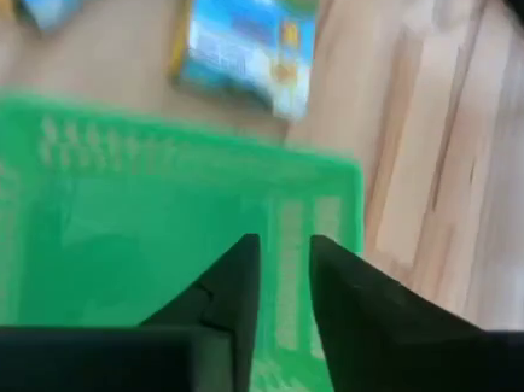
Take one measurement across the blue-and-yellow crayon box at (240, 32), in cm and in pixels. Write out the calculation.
Real span ~ 7.3 cm
Endpoints: (179, 25), (312, 42)
Span in pixels = sqrt((312 - 179)**2 + (42 - 25)**2) = 134 px
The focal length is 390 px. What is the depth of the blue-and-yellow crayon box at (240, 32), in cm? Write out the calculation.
Distance from the camera = focal length * real span / span in pixels = 390 * 7.3 / 134 = 21.2 cm
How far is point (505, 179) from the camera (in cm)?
36.2
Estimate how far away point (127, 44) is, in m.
0.19
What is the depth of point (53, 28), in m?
0.17
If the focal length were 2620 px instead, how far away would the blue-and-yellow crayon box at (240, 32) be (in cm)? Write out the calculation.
Distance from the camera = focal length * real span / span in pixels = 2620 * 7.3 / 134 = 142.7 cm
